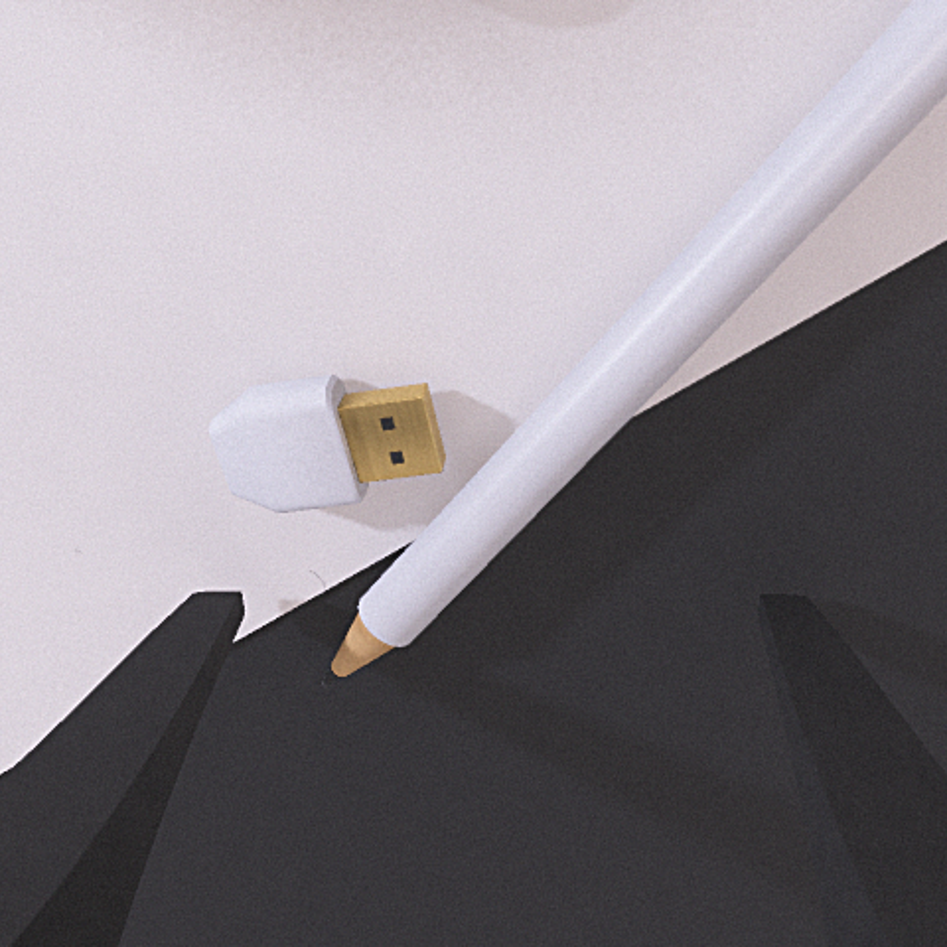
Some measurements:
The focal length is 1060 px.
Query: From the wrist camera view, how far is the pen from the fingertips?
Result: roughly 2.2 inches
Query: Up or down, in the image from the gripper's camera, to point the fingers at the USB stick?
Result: up
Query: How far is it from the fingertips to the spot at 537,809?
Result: roughly 2.0 inches
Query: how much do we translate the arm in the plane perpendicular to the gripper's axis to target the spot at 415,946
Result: left by 0.8 inches, then down by 3.4 inches
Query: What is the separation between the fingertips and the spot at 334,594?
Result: roughly 1.1 inches
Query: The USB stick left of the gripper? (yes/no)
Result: yes
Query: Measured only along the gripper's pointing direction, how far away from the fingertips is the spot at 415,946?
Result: roughly 0.3 inches
